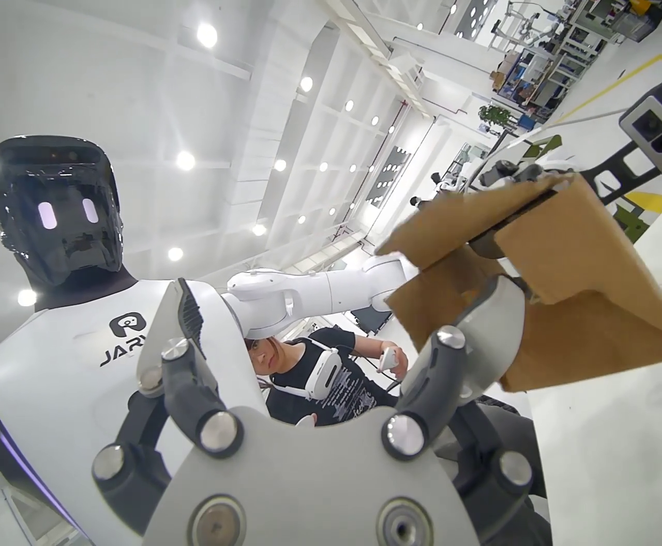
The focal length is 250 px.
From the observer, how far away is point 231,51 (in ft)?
12.071

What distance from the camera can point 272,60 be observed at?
3.847 metres

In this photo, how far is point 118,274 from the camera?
1.309 feet

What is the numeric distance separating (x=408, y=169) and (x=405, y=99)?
1.994 m

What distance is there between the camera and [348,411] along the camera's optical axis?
75.2 centimetres

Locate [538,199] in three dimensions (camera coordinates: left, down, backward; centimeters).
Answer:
(-9.2, -2.6, -9.6)

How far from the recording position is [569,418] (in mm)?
304

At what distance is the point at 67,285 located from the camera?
337 mm

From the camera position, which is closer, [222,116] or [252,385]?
[252,385]

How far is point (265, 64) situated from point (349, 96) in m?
2.284

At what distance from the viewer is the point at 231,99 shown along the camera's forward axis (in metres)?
4.055

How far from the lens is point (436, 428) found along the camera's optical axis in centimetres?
6.1

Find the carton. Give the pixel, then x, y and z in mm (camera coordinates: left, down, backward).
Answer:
(569, 290), at (-98, 11, -89)

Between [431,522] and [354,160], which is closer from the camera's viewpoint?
[431,522]

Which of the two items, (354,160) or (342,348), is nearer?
(342,348)

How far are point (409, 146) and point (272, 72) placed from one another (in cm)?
427.1

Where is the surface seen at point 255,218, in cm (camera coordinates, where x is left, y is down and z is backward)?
(134.9, -92.9, -532.9)

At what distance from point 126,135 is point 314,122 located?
3.349 meters
